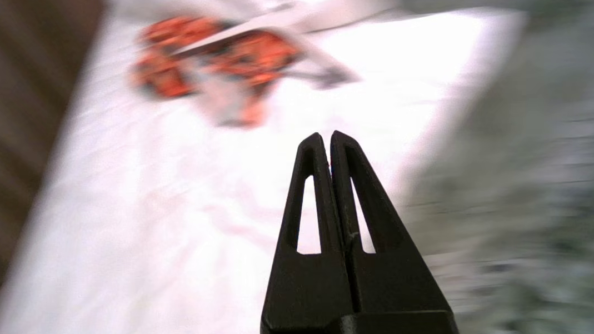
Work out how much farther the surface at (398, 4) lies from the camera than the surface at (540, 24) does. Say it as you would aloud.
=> five inches
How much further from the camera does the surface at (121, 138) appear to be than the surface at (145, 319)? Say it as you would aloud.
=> ten inches
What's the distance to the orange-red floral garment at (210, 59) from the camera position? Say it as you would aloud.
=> thirty-four inches
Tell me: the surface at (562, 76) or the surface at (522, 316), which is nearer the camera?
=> the surface at (522, 316)
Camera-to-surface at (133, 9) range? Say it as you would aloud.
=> forty-two inches
